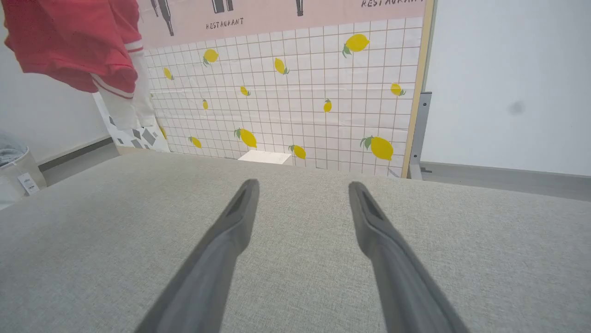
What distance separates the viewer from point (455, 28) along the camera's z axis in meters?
0.74

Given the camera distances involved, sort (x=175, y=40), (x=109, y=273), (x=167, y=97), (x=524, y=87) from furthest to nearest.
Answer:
(x=167, y=97), (x=175, y=40), (x=524, y=87), (x=109, y=273)

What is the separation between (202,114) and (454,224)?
108.2 centimetres

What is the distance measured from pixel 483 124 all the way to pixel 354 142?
47.8 cm

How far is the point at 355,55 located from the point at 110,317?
0.81 m

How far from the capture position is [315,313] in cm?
18.5

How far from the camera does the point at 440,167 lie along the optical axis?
964 mm

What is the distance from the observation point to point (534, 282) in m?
0.19

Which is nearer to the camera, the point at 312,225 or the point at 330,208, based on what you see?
the point at 312,225

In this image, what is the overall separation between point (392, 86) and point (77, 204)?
827 millimetres

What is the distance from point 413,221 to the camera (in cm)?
27.1

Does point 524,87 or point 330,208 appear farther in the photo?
point 524,87

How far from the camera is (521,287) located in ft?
0.62

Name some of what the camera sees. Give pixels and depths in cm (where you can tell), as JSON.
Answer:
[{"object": "shirt", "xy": [69, 37], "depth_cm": 21.7}, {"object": "white sleeve", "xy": [122, 103]}]

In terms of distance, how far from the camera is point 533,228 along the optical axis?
0.25m

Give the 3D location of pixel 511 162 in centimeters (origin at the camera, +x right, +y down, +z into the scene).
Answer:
(82.6, -1.3, 85.3)

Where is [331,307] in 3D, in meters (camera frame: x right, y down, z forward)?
(0.029, 0.117, 0.188)

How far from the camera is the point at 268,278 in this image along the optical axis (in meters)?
0.22
